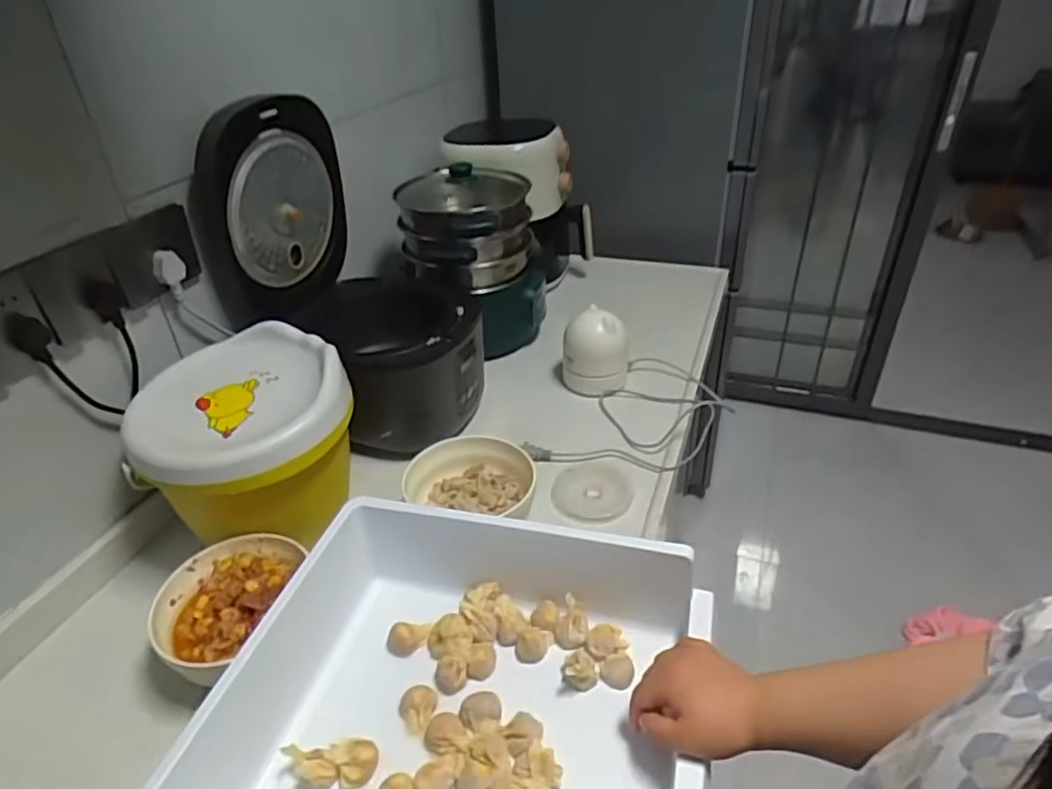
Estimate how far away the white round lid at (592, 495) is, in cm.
82.6
